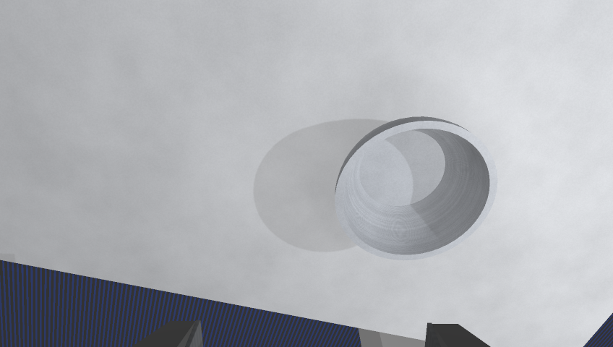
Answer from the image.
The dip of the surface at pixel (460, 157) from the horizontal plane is 59 degrees.
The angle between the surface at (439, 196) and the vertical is 36 degrees.
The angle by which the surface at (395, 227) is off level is 62 degrees.
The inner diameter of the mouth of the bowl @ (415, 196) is 79 millimeters.
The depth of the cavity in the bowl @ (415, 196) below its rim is 31 millimeters.
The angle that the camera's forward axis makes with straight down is 28 degrees.
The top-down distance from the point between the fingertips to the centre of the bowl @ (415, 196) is 63 millimeters.
